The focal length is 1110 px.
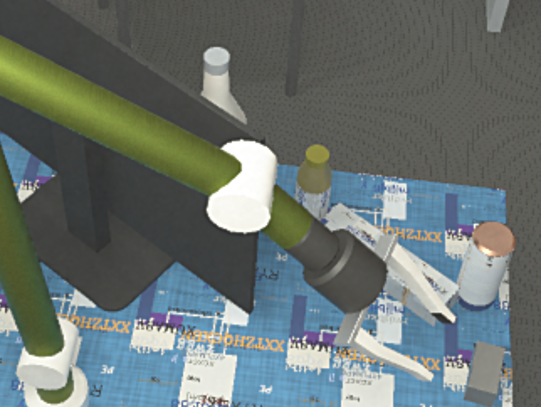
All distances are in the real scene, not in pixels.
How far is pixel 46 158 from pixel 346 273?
1.842 ft

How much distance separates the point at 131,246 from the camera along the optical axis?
1.47 metres

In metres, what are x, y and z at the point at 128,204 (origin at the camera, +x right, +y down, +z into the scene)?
(-0.175, 0.001, 1.371)

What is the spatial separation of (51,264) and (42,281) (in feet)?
1.05

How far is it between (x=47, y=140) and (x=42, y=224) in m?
0.13

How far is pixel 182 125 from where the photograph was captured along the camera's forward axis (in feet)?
3.81

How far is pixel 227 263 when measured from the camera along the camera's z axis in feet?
4.24

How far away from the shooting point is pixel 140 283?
4.720ft

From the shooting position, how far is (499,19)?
8.939 ft

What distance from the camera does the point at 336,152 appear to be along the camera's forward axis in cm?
250.7

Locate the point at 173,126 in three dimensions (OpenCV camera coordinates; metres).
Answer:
(-0.083, -0.066, 0.959)

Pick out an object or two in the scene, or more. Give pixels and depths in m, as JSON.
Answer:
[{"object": "block", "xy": [484, 374], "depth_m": 1.355}, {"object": "can", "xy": [484, 264], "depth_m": 1.363}, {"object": "monitor", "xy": [91, 169], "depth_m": 1.331}]

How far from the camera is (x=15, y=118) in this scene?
1435mm

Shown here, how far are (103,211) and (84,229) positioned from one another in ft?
0.15

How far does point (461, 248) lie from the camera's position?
59.43 inches
